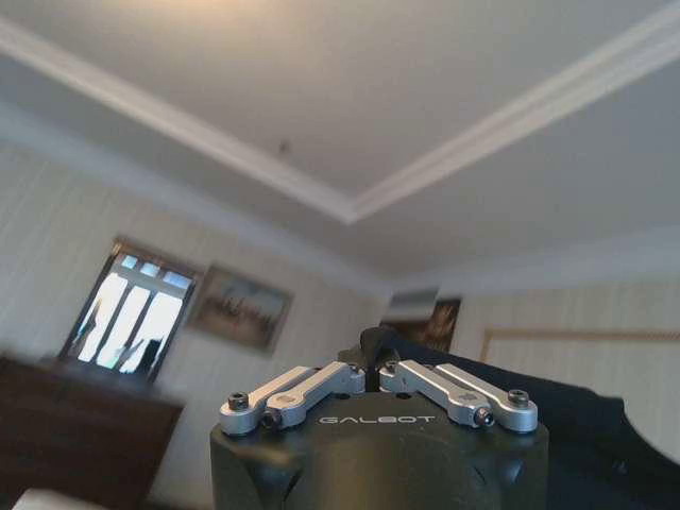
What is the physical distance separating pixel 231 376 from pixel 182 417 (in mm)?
467

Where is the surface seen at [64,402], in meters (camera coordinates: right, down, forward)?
(-1.705, 0.880, 2.581)

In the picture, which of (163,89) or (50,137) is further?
(50,137)

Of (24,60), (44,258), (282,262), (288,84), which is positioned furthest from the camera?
(282,262)

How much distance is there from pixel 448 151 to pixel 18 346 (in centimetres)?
308.5

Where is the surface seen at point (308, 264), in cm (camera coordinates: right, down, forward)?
(-29.2, 3.8, 388.0)

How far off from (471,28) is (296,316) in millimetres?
2803

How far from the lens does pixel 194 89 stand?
2.285 meters

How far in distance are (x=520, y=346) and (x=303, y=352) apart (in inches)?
75.35

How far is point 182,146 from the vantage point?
2.721 meters

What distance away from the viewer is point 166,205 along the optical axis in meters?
3.415

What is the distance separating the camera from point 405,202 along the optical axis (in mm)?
2525

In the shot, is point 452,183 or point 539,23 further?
point 452,183

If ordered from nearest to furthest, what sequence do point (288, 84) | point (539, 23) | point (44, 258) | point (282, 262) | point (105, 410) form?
point (539, 23), point (288, 84), point (105, 410), point (44, 258), point (282, 262)

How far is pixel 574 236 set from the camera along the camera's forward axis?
2.289 m

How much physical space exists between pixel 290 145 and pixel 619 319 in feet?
6.518

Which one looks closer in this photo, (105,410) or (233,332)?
(105,410)

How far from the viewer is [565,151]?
1694 mm

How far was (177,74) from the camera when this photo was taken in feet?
7.234

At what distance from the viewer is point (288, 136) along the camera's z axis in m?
2.455

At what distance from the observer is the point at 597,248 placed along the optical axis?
226.9 centimetres

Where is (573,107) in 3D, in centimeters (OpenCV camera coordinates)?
(82.3, -53.7, 147.4)

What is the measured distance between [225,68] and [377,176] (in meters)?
1.039
